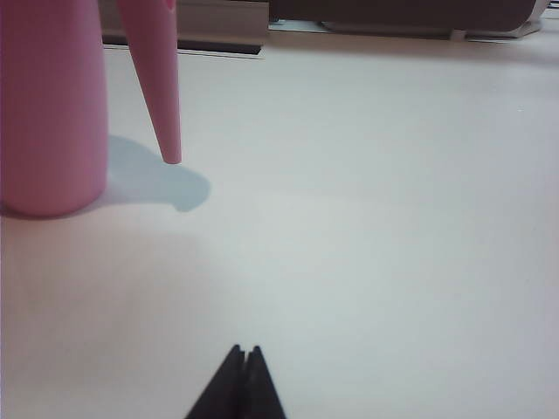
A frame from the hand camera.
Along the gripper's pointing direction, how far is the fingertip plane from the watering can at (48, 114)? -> Approx. 18.8 cm.
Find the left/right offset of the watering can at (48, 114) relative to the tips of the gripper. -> 14.9 cm left, roughly.
